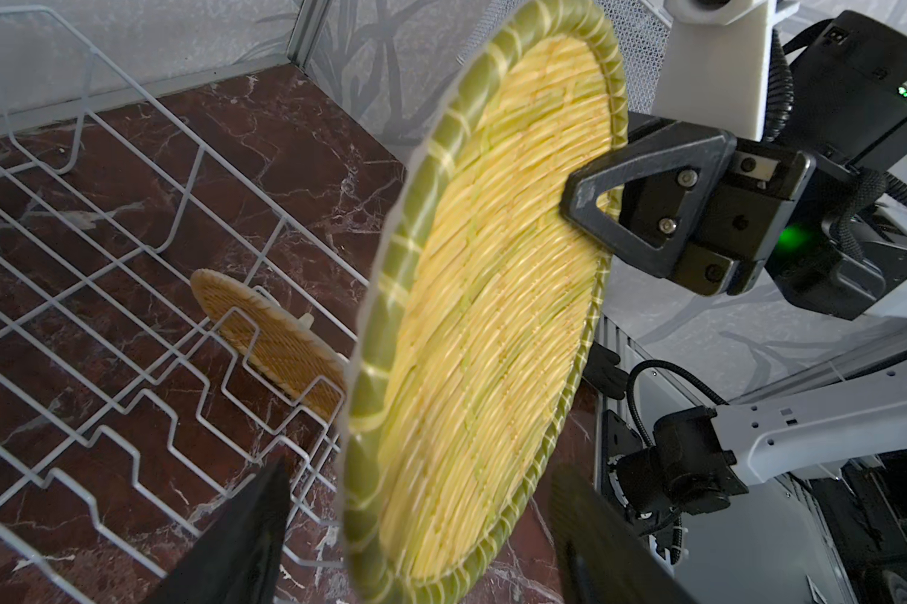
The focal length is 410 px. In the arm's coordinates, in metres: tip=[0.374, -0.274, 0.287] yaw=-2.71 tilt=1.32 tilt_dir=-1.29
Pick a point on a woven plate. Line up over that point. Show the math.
Woven plate: pixel (482, 304)
Where the gripper would land: (413, 487)
Error right in the picture ≈ 0.015 m
Error up in the picture ≈ 0.047 m
Picture right, in the arm's axes = (cos(yaw), sin(yaw)) = (cos(-2.71), sin(-2.71)) = (-0.908, -0.418)
Picture up, in the arm's axes = (-sin(yaw), cos(yaw)) = (0.418, -0.908)
Move = error right · picture right + error up · picture up = 0.015 · (-0.908, -0.418) + 0.047 · (0.418, -0.908) = (0.006, -0.049) m
Goal = tip + move = (0.374, -0.274) + (0.006, -0.049) = (0.380, -0.323) m
Length of the move = √(0.006² + (-0.049)²) = 0.049 m
Lined up to begin with (within 0.02 m)? 0.049 ≥ 0.02, so no
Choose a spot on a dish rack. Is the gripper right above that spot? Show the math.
Dish rack: pixel (19, 309)
Where the gripper would land: (413, 487)
Error right in the picture ≈ -0.187 m
Error up in the picture ≈ 0.158 m
Picture right, in the arm's axes = (cos(yaw), sin(yaw)) = (cos(-2.71), sin(-2.71)) = (-0.908, -0.418)
Picture up, in the arm's axes = (-sin(yaw), cos(yaw)) = (0.418, -0.908)
Move = error right · picture right + error up · picture up = -0.187 · (-0.908, -0.418) + 0.158 · (0.418, -0.908) = (0.236, -0.065) m
Goal = tip + move = (0.374, -0.274) + (0.236, -0.065) = (0.610, -0.339) m
Length of the move = √(0.236² + (-0.065)²) = 0.245 m
Lined up (within 0.02 m)? 0.245 ≥ 0.02, so no
